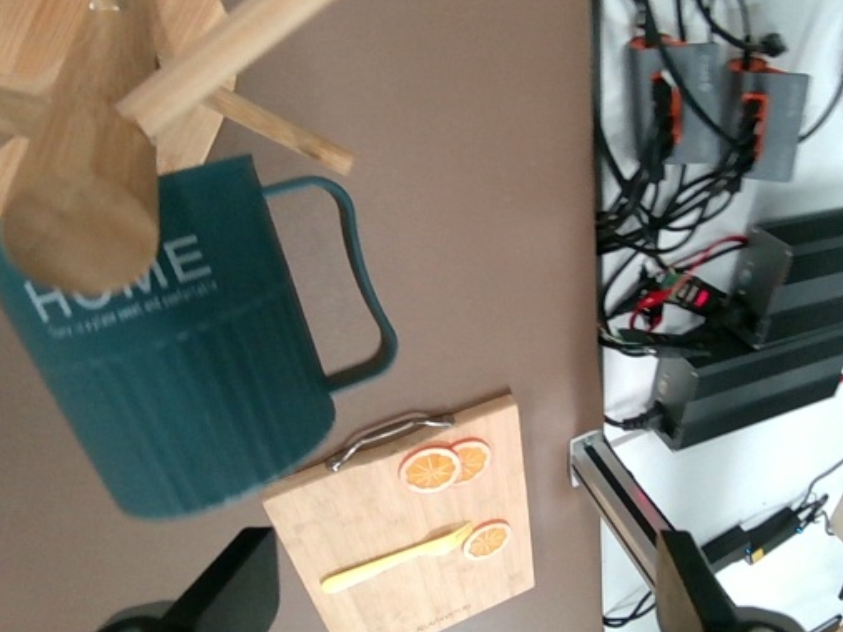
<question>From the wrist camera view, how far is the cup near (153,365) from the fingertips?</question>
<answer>The gap is 0.100 meters.</answer>
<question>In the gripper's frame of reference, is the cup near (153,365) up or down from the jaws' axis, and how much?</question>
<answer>It's 0.050 meters up in the gripper's frame.</answer>
